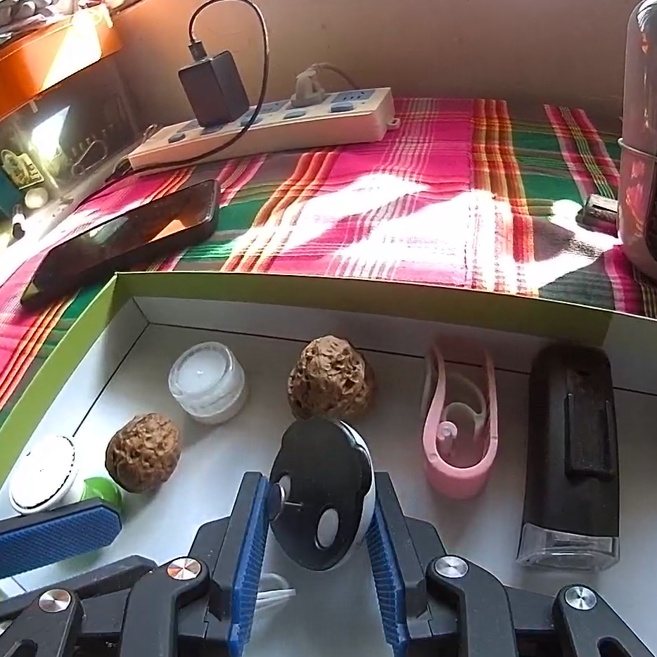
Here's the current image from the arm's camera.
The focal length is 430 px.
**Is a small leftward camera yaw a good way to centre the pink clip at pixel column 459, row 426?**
no

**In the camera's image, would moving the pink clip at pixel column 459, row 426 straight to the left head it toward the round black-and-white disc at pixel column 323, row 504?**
yes

